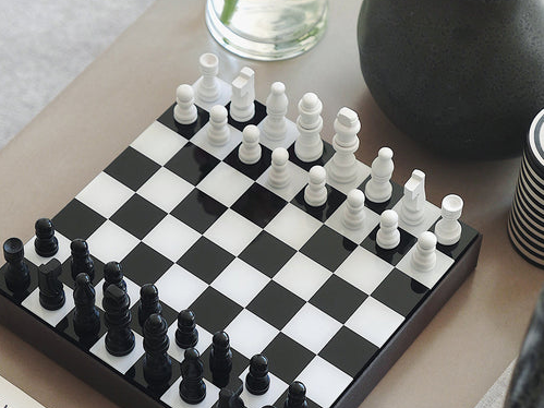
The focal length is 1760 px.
Input: If I'm looking through this camera, how far away is the white chess piece at [345, 146]? Use meters. Return JSON.
Output: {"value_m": 1.59}
Input: Depth of the chess set from the viewer? Use meters. Return JSON.
Output: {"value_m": 1.55}
